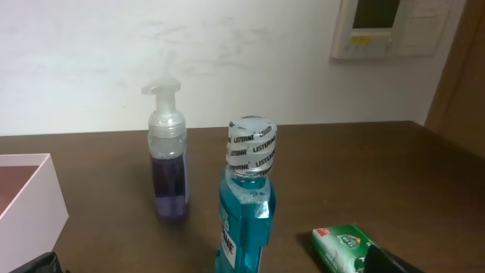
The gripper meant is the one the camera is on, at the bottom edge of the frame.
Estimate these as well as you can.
> Which way is the blue mouthwash bottle near <246, 188> from the gripper, left or right? Answer in JSON.
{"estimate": "right"}
> How close are the fingertips to the green packet, distance-wise? Use meters. Answer in JSON.
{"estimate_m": 0.249}
> how far ahead along the gripper direction is the blue mouthwash bottle near <246, 188>
Use meters. Answer in JSON.
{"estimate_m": 0.094}
